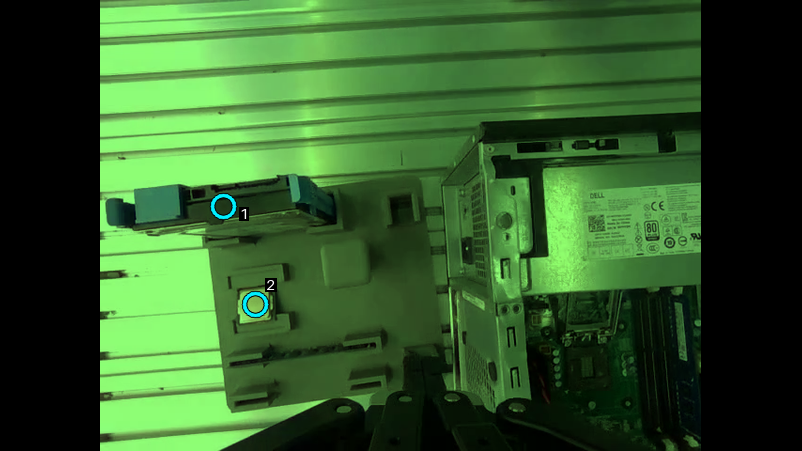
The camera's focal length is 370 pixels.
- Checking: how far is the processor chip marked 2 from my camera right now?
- About 14.0 in
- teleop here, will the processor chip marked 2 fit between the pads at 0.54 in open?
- No
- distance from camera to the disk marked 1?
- About 8.7 in
